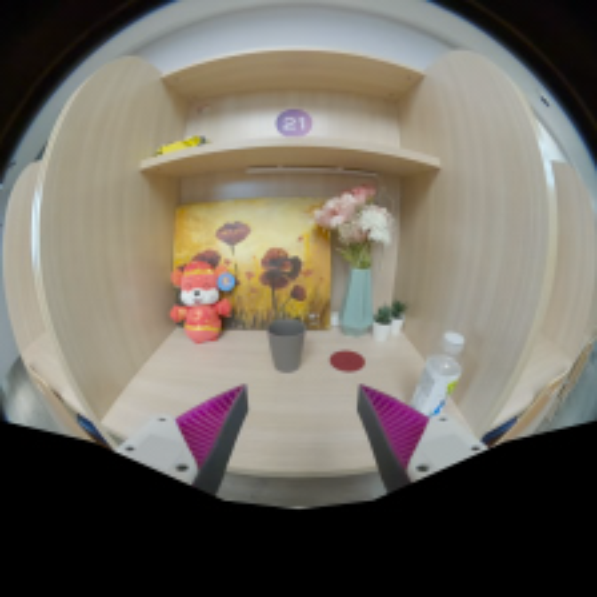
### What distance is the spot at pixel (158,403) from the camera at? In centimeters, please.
Depth: 39 centimeters.

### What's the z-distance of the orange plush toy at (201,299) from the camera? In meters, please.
Estimated at 0.59 meters.

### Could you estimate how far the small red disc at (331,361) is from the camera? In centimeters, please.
Its depth is about 57 centimeters.

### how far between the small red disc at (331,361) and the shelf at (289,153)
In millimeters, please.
I'd say 521 millimeters.

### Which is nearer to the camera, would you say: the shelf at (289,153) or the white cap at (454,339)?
Pretty sure it's the white cap.

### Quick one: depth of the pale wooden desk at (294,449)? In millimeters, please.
Approximately 326 millimeters.

